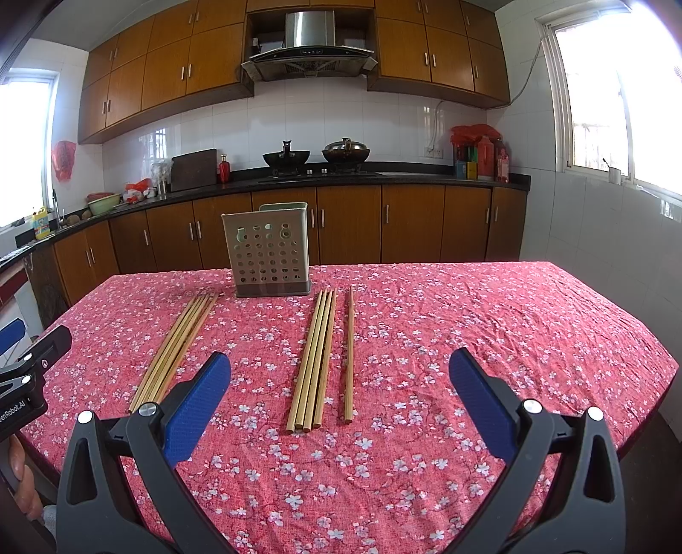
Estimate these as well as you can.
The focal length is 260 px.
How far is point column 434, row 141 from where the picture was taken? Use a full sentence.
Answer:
The z-distance from the camera to point column 434, row 141 is 6.1 feet.
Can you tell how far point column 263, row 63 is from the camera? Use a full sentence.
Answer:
The z-distance from the camera to point column 263, row 63 is 4.0 feet.
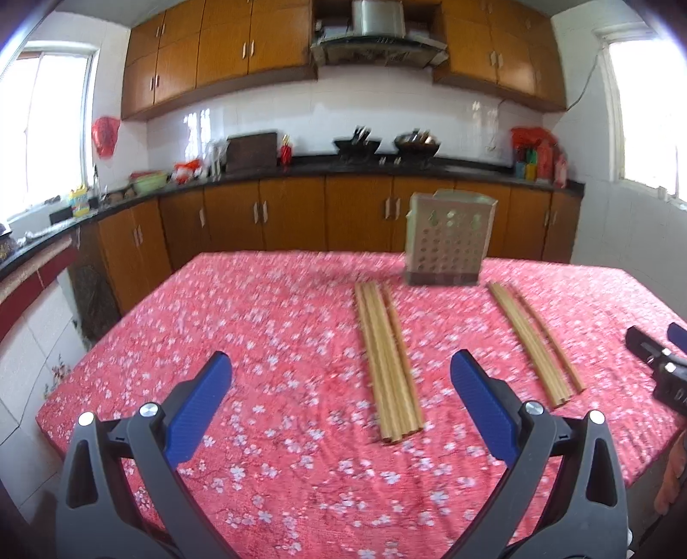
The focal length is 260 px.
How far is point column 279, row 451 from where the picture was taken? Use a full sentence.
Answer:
The z-distance from the camera to point column 279, row 451 is 0.5 feet.
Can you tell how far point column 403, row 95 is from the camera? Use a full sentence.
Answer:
The z-distance from the camera to point column 403, row 95 is 5.2 feet.
